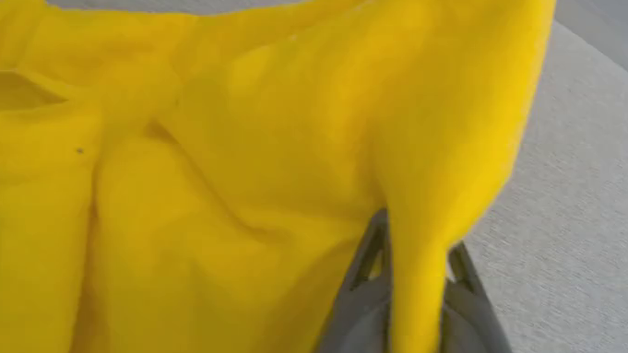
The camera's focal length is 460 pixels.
- the camera and the spot at pixel <136, 122> less than 28 cm apart? Reply YES or NO.
- YES
- What's the camera depth reading for the spot at pixel <65, 305>?
- The spot at pixel <65, 305> has a depth from the camera of 13.2 cm.
- Guess how far the spot at pixel <109, 64> is from the lens.
- In this image, the depth of the spot at pixel <109, 64> is roughly 18.8 cm.
- Does the spot at pixel <543, 100> sit beyond the 50 cm mark from the camera? Reply YES or NO.
- NO
- the spot at pixel <104, 17> or the spot at pixel <219, 182> nearer to camera
- Comparing how far the spot at pixel <104, 17> and the spot at pixel <219, 182> are from the camera, the nearer is the spot at pixel <219, 182>.
- Can you tell how far the spot at pixel <491, 228> is from the camera?
- From where the picture was taken, the spot at pixel <491, 228> is about 24.3 cm away.
- Give me the direct distance from the spot at pixel <491, 228> to the spot at pixel <136, 122>.
- In the real scene, the spot at pixel <491, 228> and the spot at pixel <136, 122> are separated by 18.1 cm, point to point.
- Can you estimate how far the spot at pixel <104, 17> is from the spot at pixel <543, 100>?
- The 3D distance between the spot at pixel <543, 100> and the spot at pixel <104, 17> comes to 26.0 cm.
